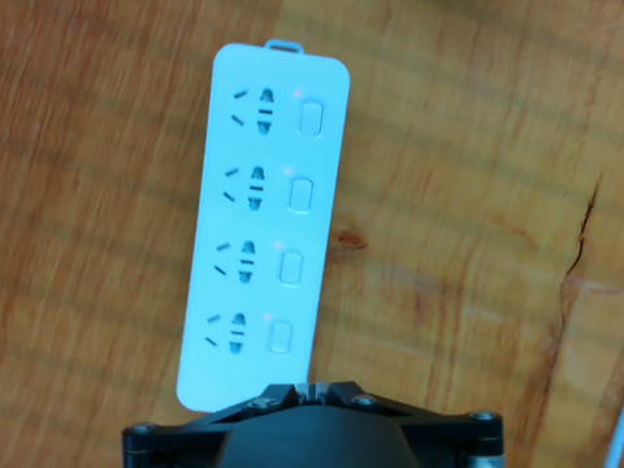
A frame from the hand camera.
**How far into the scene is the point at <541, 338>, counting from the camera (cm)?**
38.0 cm.

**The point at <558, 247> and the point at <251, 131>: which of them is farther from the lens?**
The point at <558, 247>.

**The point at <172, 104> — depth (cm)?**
34.7 cm.

